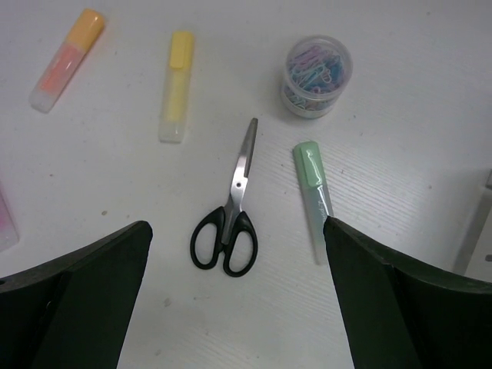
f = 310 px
With 5.3 centimeters more along my pointing direction, would I still be short of the green highlighter at [308, 161]? Return JSON. Answer: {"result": true}
Could you tell me how far to the left or right the orange highlighter at [88, 27] is from the fingers (centimetres)? Return JSON. Count left as positive. Answer: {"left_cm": 16.0}
Distance the end effector must still advance to draw even with the yellow highlighter at [174, 104] (centimetres)? Return JSON. Answer: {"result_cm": 17.8}
Sighting down the gripper, is the yellow highlighter at [174, 104] within 3.8 centimeters of that line? Return JSON. Answer: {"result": false}
Where is the green highlighter at [308, 161] left-right relative to the gripper fingers, and how far (centimetres)? Return JSON. Use signs: + is left. Answer: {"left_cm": -6.3}
Along the approach direction, how far must the gripper still advance to reach the orange highlighter at [88, 27] (centimetres)? Return JSON. Answer: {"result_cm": 24.9}
